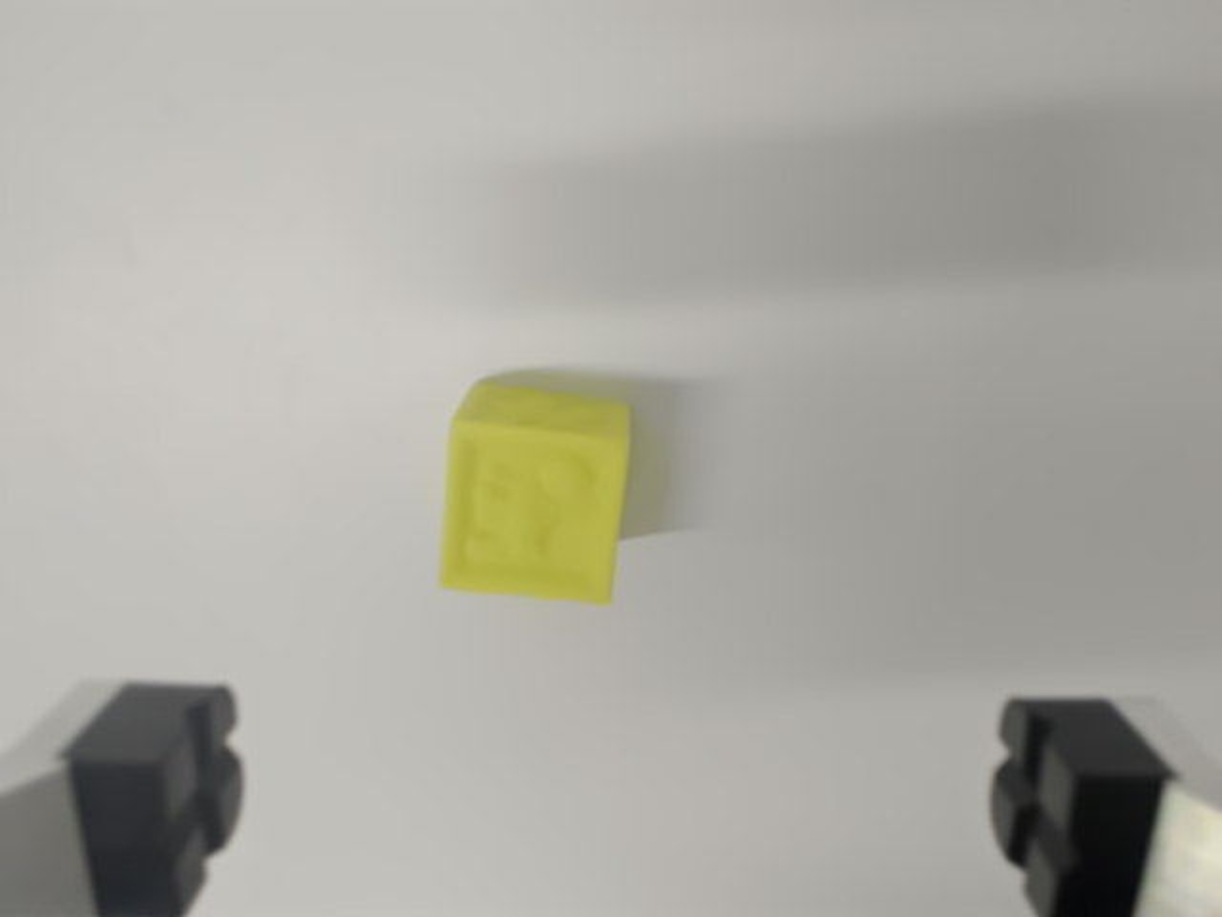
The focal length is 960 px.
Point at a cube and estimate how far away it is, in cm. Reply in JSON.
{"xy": [537, 457], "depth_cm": 29.0}
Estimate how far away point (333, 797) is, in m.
0.376
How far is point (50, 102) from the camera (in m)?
0.308
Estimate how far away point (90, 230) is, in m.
0.319
